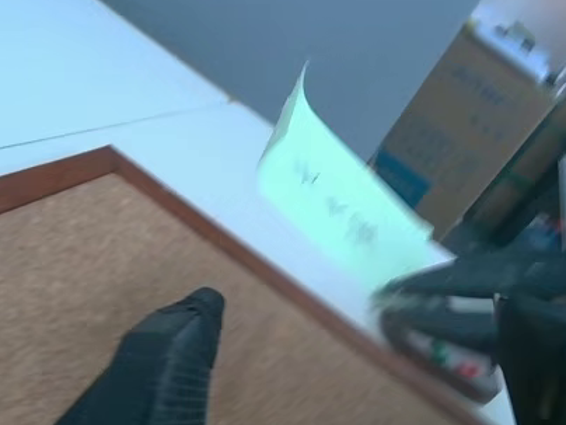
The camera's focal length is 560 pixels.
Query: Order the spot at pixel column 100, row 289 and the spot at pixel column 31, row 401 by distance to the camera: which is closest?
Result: Should be the spot at pixel column 31, row 401.
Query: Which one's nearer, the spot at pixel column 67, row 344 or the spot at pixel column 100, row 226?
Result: That's the spot at pixel column 67, row 344.
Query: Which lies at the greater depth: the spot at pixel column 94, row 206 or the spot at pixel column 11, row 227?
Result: Farther: the spot at pixel column 94, row 206
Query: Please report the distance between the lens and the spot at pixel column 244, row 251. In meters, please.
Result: It's 0.308 meters away.
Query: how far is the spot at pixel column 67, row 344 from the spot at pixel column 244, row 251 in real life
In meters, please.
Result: I'd say 0.128 meters.
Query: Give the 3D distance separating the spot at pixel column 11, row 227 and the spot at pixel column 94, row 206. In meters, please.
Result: Somewhere around 0.047 meters.
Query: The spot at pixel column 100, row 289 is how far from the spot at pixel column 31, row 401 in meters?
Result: Roughly 0.063 meters.
